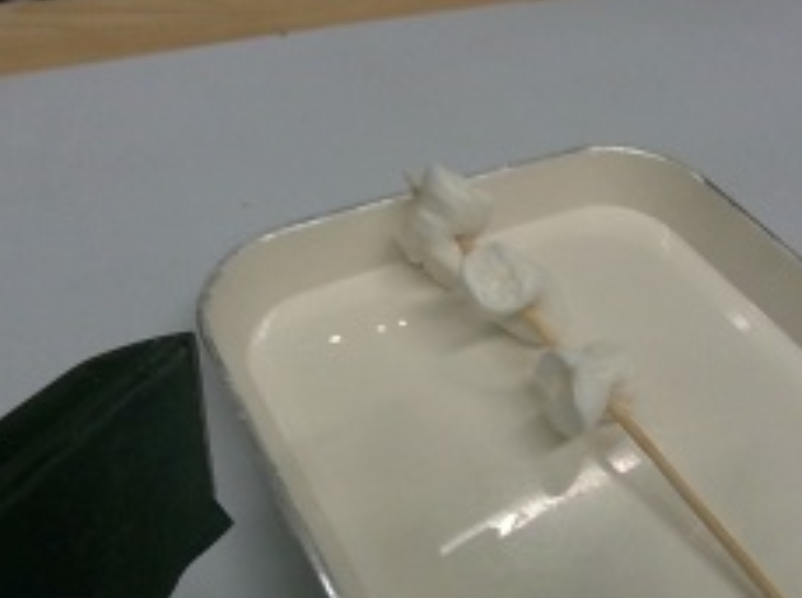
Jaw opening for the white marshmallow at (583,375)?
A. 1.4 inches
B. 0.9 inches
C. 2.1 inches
B
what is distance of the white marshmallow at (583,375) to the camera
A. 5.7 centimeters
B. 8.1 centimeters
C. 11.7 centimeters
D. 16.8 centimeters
D
